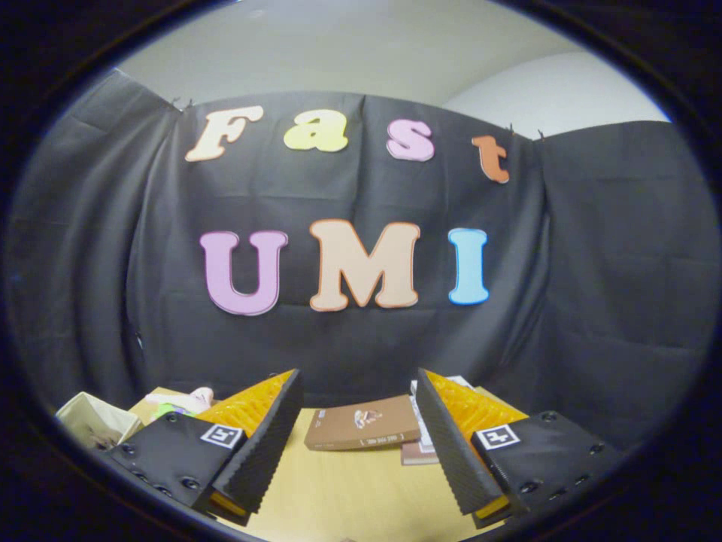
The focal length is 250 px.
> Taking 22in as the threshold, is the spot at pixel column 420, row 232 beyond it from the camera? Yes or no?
yes
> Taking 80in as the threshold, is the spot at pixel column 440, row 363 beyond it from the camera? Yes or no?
no
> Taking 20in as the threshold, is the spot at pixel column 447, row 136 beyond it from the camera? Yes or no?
yes
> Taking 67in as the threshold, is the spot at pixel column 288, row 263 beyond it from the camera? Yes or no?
no
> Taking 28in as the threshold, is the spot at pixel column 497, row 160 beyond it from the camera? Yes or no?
yes
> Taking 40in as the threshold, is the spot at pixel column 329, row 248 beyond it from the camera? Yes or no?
no
